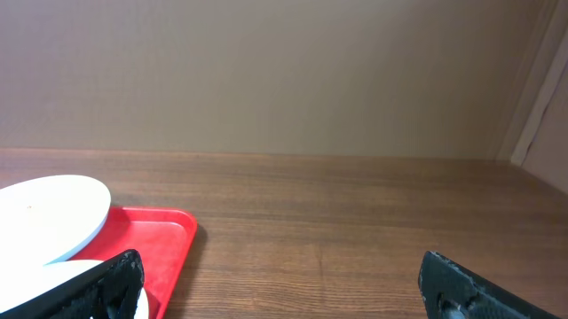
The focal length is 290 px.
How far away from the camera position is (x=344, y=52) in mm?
550

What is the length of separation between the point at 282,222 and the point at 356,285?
0.445 ft

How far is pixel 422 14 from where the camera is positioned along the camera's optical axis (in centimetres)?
52.3

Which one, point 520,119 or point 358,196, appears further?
point 520,119

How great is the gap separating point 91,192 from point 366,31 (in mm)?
529

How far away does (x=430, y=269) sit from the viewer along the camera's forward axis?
0.088 m

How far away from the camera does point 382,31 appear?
0.534 metres

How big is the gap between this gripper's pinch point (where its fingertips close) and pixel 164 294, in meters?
0.246

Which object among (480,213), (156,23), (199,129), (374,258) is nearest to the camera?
(374,258)

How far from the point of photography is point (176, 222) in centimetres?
39.5

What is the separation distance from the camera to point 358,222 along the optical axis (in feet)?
1.387

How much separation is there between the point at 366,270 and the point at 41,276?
0.345m

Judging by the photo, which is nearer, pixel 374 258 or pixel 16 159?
pixel 374 258

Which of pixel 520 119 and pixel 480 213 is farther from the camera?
pixel 520 119

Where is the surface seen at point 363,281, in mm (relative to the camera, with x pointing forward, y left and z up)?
(324, -93, -139)

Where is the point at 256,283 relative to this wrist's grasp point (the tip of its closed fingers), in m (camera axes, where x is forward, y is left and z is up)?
(0.222, 0.028, -0.103)

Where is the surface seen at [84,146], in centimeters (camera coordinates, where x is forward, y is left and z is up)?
(61.9, 42.6, 2.5)

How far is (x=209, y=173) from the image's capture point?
0.542 m

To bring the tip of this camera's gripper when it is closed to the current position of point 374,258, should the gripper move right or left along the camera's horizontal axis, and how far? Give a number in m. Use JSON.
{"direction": "right", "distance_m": 0.117}

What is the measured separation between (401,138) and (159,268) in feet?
1.737

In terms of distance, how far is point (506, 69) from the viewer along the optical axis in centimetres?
56.8

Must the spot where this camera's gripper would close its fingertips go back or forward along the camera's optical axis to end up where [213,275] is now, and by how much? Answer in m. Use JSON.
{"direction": "forward", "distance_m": 0.230}

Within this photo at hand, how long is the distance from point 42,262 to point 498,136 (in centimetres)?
81.3

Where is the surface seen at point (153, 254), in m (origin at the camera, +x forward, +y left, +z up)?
(0.343, 0.153, -0.116)

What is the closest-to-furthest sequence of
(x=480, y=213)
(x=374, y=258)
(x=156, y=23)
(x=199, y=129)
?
(x=374, y=258) → (x=480, y=213) → (x=156, y=23) → (x=199, y=129)

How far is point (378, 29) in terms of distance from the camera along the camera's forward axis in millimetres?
533

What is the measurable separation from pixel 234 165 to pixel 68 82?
36.4 centimetres
